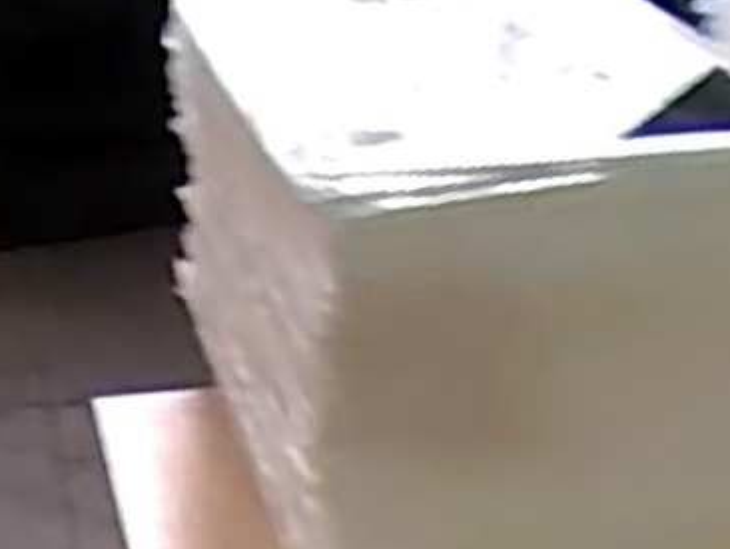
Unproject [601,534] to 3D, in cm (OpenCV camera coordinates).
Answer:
(13.0, 14.3, 88.4)

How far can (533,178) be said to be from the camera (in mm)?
766

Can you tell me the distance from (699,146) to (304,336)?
0.719ft

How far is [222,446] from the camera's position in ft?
3.349

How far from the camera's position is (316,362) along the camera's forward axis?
801 millimetres

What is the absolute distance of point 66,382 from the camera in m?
2.629

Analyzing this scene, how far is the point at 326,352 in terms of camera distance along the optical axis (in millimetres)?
793

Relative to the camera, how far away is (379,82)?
1.181 m

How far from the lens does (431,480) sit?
865mm

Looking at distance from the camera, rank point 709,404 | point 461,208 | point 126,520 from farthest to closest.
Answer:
point 126,520 → point 709,404 → point 461,208

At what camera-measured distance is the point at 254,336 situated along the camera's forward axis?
93.8cm

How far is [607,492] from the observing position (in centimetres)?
86.6

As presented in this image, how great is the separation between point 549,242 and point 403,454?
6.22 inches

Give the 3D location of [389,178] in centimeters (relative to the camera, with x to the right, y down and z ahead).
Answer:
(1.2, -4.5, 75.3)

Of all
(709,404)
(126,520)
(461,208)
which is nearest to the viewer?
(461,208)

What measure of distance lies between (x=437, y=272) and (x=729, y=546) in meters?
0.252

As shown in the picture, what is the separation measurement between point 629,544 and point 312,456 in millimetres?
202

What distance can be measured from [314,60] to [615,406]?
1.548 feet

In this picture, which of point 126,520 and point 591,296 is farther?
point 126,520

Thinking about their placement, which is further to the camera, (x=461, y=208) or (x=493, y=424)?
(x=493, y=424)

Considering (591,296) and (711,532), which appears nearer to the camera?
(591,296)

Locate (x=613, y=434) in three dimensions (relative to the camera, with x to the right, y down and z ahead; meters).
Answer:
(0.130, 0.084, 0.842)

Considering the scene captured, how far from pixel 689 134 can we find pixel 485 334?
0.471ft
